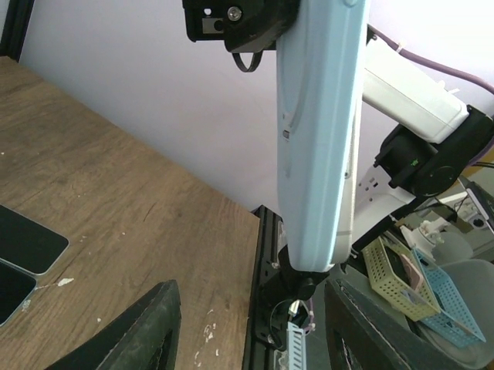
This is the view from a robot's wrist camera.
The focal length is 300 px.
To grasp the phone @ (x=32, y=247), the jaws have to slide left.
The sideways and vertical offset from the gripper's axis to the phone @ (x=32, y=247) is 12 inches to the left and 7 inches down.
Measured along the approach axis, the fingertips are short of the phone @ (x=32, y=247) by 10 inches.
